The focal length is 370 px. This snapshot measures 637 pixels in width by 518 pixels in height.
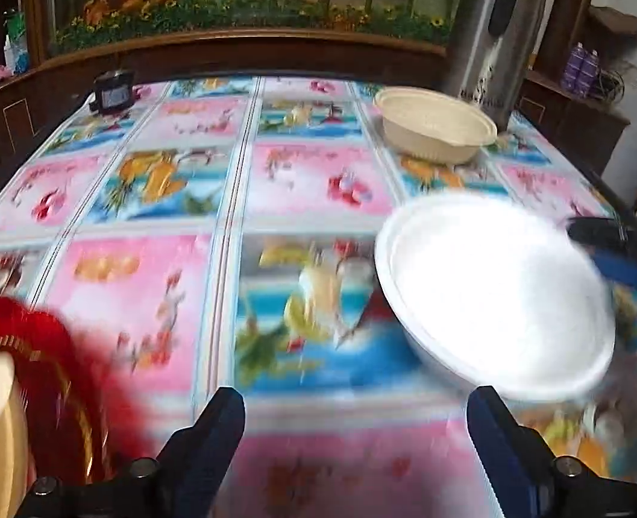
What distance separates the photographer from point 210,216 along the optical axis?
287 mm

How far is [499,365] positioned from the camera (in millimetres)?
185

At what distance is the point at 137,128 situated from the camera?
0.41 meters

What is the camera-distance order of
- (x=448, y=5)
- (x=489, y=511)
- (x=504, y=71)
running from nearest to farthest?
1. (x=489, y=511)
2. (x=504, y=71)
3. (x=448, y=5)

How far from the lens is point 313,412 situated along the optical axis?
0.18 m

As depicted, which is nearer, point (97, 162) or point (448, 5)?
point (97, 162)

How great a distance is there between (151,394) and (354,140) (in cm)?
33.5

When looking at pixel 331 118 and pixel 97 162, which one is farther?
pixel 331 118

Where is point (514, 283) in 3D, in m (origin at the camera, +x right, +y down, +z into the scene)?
(0.127, 0.014, 0.219)

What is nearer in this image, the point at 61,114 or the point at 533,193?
the point at 533,193

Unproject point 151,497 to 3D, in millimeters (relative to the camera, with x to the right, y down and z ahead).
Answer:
(-38, 50, 63)

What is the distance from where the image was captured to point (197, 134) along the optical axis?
1.304 feet

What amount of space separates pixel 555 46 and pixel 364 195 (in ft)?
4.97

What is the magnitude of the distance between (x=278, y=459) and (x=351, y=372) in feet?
0.21

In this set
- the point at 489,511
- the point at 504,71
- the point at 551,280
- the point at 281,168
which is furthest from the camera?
the point at 504,71

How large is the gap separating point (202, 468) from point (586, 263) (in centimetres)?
24.0

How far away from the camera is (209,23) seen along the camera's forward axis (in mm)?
1051

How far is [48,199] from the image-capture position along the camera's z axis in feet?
0.98

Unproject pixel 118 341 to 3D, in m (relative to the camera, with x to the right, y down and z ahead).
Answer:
(-0.122, 0.046, 0.198)

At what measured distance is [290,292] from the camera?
0.24 meters

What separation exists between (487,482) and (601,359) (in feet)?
0.29

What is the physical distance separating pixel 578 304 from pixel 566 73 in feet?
4.78

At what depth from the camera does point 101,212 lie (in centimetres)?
28.6
